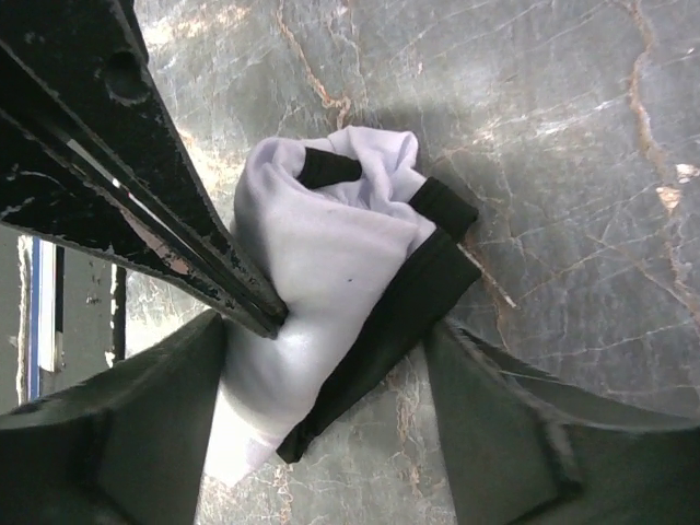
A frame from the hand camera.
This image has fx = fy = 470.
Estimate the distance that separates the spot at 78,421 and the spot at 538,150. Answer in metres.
About 0.134 m.
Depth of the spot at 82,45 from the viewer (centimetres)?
About 7.2 cm.
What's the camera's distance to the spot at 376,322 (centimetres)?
About 14.0 cm.
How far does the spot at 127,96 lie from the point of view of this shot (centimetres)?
About 8.2 cm.
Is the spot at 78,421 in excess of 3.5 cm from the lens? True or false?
True.
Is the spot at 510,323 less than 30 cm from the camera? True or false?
True.
